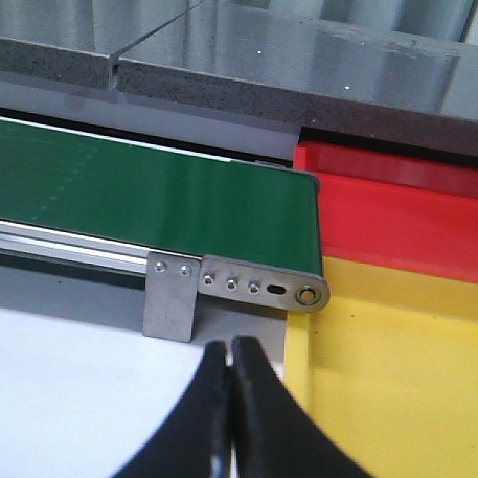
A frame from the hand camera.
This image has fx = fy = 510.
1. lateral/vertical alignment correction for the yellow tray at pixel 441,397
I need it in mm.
right: 135 mm / down: 144 mm
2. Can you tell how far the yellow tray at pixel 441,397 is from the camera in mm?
roughly 337 mm
